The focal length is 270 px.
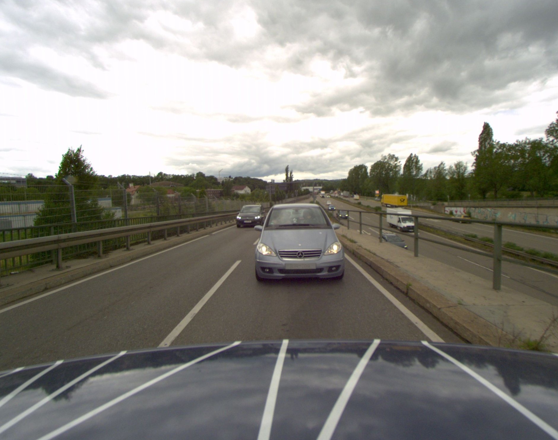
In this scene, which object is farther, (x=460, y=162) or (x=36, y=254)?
(x=460, y=162)

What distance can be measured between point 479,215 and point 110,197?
5856 cm

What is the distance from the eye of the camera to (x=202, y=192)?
89.0ft

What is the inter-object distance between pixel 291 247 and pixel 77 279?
488 centimetres

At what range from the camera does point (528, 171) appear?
1866 inches

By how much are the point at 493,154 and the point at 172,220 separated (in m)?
69.3

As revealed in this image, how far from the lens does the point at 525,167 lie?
45857mm

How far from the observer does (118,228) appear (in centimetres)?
973

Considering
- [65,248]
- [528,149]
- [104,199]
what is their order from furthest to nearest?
1. [528,149]
2. [104,199]
3. [65,248]

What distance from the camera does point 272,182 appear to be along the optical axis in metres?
69.5

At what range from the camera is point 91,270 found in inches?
275

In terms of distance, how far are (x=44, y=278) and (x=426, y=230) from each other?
41502mm

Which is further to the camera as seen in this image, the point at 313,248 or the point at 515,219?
the point at 515,219

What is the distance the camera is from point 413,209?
71.4 m

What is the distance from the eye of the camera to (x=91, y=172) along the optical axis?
11314 millimetres

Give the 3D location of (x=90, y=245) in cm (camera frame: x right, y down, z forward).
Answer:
(-492, 65, 722)

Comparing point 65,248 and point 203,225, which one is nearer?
point 65,248

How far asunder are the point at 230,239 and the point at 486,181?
62.0m

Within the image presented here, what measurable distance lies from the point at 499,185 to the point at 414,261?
227 ft

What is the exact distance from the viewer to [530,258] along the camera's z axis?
22365 millimetres

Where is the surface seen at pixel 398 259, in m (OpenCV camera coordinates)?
(3.03, 1.00, 6.85)

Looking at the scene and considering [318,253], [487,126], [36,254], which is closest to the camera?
[318,253]

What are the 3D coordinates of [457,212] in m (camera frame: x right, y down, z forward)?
(37.82, -1.67, 56.48)
